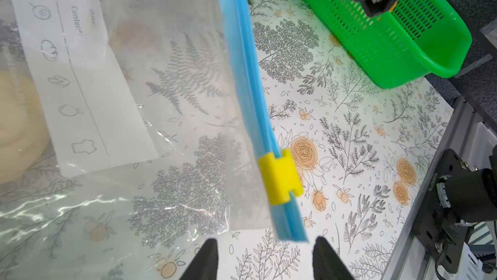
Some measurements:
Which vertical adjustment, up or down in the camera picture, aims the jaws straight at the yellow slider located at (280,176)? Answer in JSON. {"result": "up"}
